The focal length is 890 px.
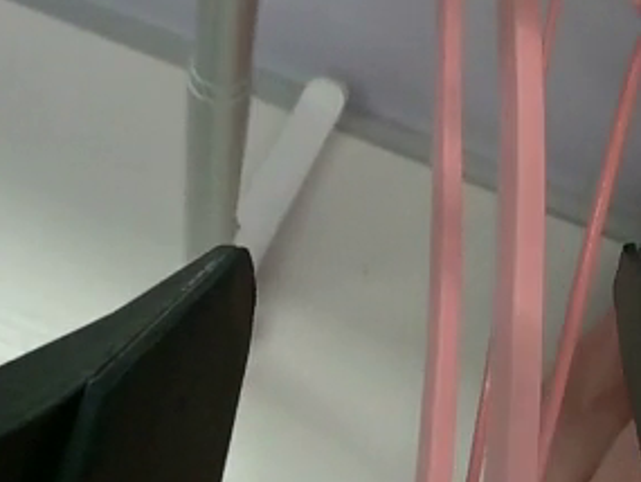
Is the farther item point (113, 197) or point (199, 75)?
point (113, 197)

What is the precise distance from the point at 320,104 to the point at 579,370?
24.3 cm

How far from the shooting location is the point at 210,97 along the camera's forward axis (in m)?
0.317

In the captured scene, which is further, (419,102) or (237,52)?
(419,102)

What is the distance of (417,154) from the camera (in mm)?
625

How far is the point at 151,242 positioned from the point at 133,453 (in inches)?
18.97

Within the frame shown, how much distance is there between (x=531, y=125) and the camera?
0.191 meters

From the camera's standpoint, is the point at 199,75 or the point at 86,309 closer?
the point at 199,75

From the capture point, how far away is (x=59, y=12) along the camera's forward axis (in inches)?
25.49

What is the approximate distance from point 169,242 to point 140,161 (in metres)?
0.063

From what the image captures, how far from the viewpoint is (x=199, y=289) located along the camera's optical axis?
0.413ft

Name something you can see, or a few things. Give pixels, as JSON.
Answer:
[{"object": "hanger", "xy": [455, 10]}]

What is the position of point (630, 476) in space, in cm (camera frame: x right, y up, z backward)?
(16.5, -12.5, -47.0)

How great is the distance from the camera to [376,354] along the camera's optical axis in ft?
1.822

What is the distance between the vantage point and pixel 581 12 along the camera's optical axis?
493mm

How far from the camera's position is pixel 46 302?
550 mm

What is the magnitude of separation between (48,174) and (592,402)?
367 mm

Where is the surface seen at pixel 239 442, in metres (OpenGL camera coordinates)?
(-0.044, -0.112, -0.525)
